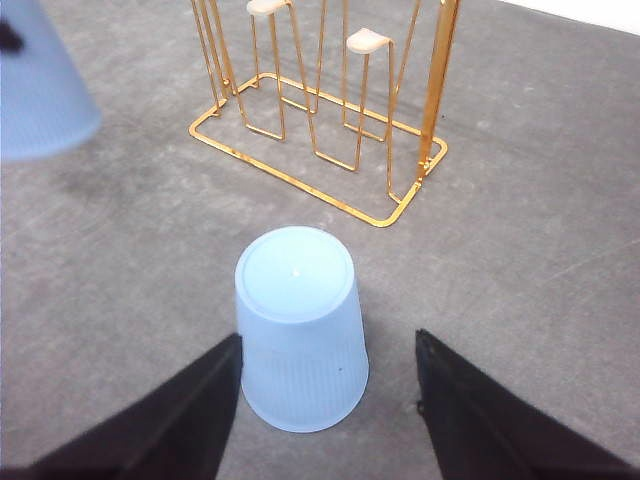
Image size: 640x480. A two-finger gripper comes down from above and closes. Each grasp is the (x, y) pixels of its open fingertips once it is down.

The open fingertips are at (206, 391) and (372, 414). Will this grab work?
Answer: No

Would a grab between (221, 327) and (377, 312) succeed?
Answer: Yes

